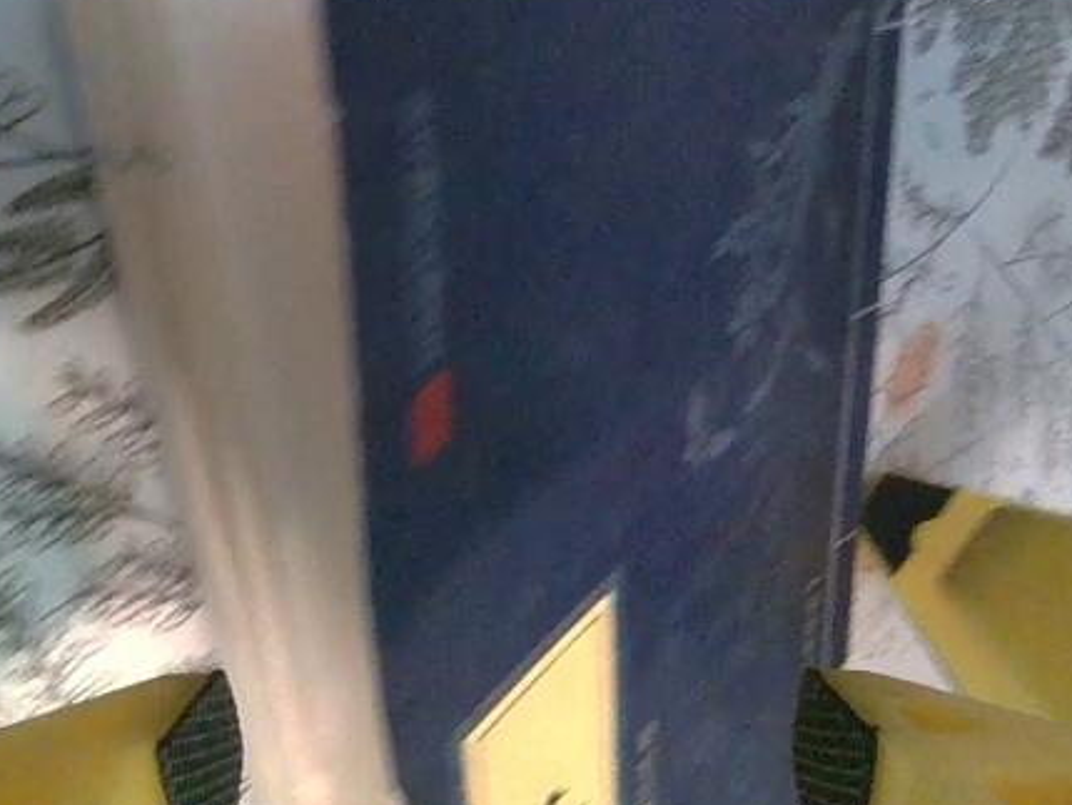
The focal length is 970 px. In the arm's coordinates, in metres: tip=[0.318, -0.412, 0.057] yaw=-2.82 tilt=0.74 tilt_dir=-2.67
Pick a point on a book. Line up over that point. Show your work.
Book: at (614, 387)
Where the gripper would land: (466, 680)
Error right in the image ≈ 0.027 m
Error up in the image ≈ 0.024 m
Image right, in the arm's axes = (cos(yaw), sin(yaw)) = (cos(-2.82), sin(-2.82)) = (-0.949, -0.316)
Image up, in the arm's axes = (-sin(yaw), cos(yaw)) = (0.316, -0.949)
Move = error right × image right + error up × image up = 0.027 × (-0.949, -0.316) + 0.024 × (0.316, -0.949) = (-0.018, -0.031) m
Goal = tip + move = (0.318, -0.412) + (-0.018, -0.031) = (0.300, -0.443) m
Length of the move = √((-0.018)² + (-0.031)²) = 0.036 m
Lined up already (within 0.02 m)? 0.036 ≥ 0.02, so no
